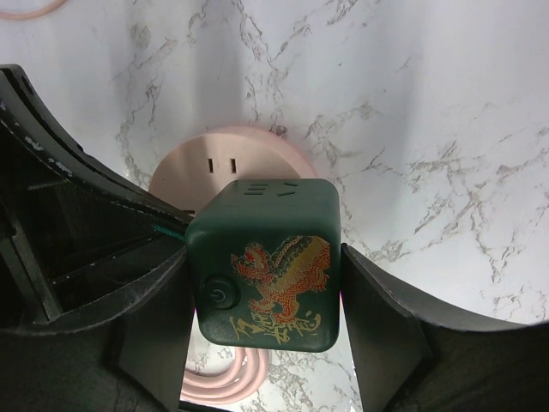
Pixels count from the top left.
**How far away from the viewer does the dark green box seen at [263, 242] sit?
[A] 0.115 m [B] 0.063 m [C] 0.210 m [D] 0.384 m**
A

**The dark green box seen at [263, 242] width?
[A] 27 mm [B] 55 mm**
B

